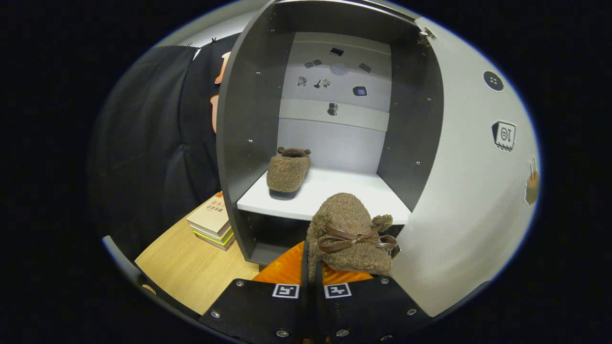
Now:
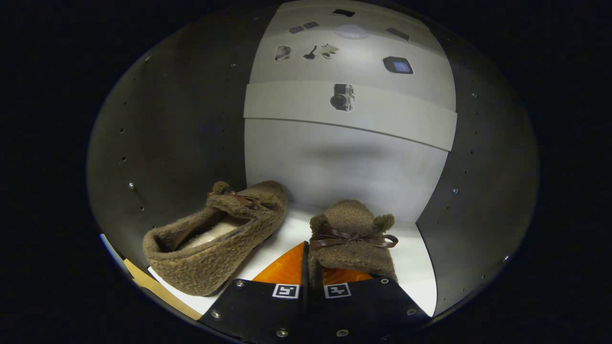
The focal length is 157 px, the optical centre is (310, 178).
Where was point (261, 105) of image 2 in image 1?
[290, 111]
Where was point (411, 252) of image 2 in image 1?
[376, 180]
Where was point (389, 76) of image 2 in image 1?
[355, 97]
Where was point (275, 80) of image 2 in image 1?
[298, 98]
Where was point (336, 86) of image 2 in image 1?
[330, 104]
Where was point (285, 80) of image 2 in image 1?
[304, 99]
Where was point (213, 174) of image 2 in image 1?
[269, 146]
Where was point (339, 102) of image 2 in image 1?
[331, 112]
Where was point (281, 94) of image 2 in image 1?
[302, 106]
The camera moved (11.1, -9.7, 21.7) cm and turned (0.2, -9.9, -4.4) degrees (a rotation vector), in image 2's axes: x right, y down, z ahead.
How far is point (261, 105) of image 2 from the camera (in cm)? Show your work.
Match in image 1: (290, 111)
Lens distortion: too large to triangulate
Depth by eye ≈ 21.2 cm
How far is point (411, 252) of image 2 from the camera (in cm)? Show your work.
Match in image 1: (376, 180)
Lens distortion: too large to triangulate
Depth by eye ≈ 16.8 cm
